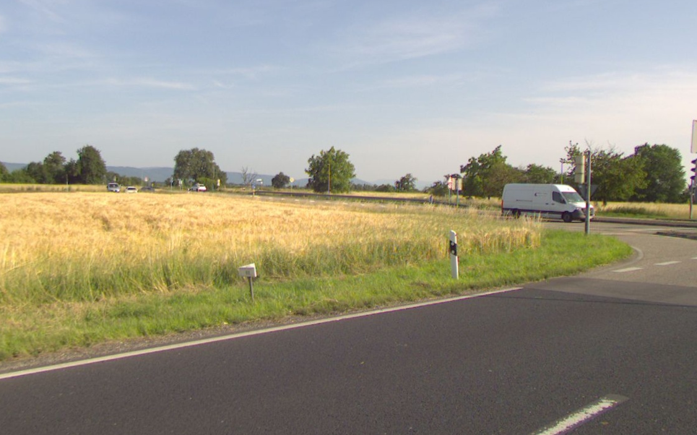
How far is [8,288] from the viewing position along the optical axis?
27.4 ft

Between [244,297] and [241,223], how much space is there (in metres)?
13.3

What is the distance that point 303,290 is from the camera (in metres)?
10.0

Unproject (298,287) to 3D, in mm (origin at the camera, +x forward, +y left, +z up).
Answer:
(10363, 871, -1135)

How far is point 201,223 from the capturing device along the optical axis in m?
21.4

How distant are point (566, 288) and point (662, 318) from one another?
2800mm

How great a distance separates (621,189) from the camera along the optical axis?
258 feet

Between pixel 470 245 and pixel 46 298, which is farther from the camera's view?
pixel 470 245

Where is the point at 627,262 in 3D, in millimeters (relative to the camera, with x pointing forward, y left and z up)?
(16907, -7047, -1096)

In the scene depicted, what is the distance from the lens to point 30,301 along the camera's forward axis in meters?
8.41

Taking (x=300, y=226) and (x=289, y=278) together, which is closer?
(x=289, y=278)

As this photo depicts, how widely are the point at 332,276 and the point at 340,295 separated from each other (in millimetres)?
2964

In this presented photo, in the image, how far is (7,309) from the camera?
8.15 meters

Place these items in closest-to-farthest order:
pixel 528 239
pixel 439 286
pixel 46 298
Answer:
pixel 46 298
pixel 439 286
pixel 528 239

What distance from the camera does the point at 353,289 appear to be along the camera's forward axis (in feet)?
32.6

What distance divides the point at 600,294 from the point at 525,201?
37.9m

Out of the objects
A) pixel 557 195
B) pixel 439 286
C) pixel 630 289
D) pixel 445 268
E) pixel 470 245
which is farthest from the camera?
pixel 557 195

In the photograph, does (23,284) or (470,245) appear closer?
(23,284)

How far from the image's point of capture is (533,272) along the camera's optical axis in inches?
508

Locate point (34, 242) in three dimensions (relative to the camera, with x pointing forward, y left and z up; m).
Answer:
(14.33, 7.73, -0.61)

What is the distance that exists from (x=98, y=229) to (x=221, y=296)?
11306 millimetres

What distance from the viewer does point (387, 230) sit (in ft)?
65.6

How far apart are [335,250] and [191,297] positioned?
5653 mm
